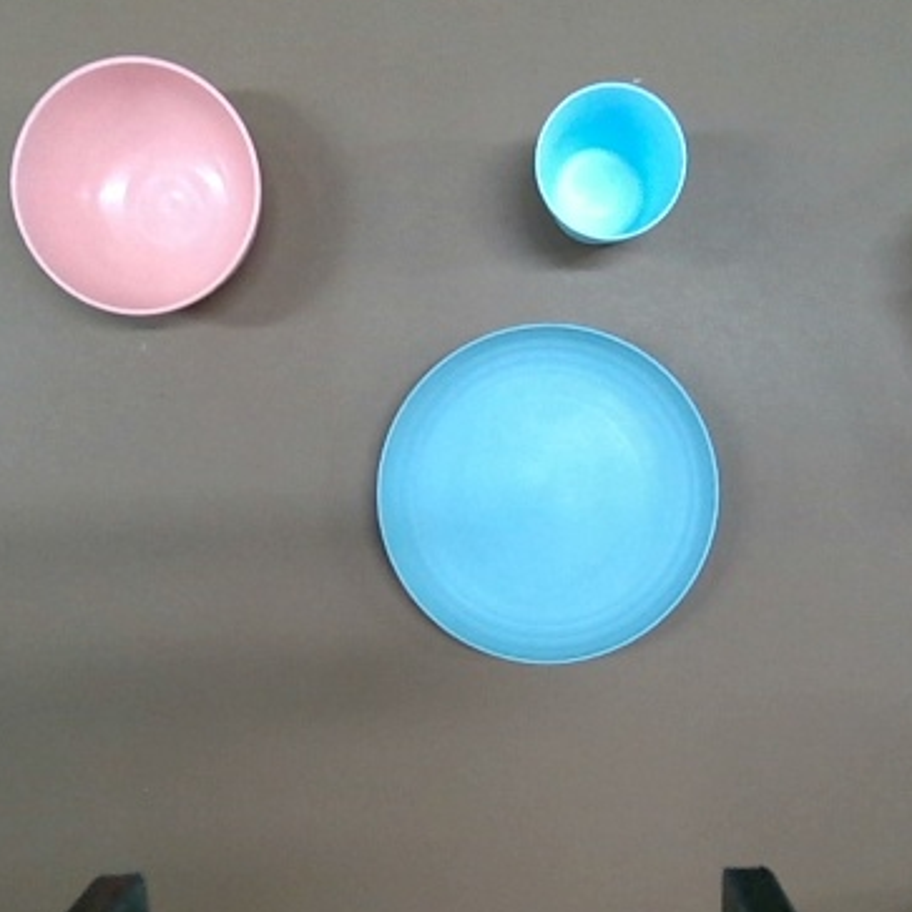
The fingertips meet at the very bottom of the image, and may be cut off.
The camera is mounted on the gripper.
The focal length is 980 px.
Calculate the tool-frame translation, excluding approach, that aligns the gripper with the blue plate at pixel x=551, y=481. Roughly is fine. Go 0.04 meters to the right and 0.04 meters up.
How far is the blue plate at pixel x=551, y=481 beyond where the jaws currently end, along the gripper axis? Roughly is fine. Around 0.43 meters forward.
